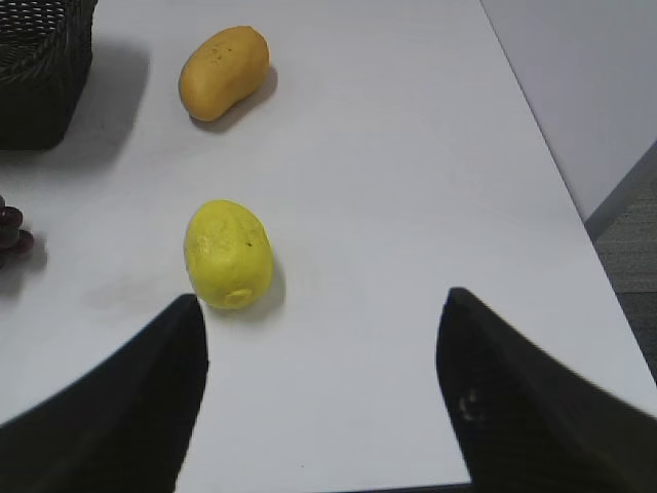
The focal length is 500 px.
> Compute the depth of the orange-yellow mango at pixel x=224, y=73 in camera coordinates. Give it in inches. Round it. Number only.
18
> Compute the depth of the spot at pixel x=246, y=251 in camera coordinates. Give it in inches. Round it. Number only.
13
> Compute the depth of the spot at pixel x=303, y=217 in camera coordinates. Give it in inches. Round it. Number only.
16
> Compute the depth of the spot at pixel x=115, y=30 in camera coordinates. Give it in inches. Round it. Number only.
22
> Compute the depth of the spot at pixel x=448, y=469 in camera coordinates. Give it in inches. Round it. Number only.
12
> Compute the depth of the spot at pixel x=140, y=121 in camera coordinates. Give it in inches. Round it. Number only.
19
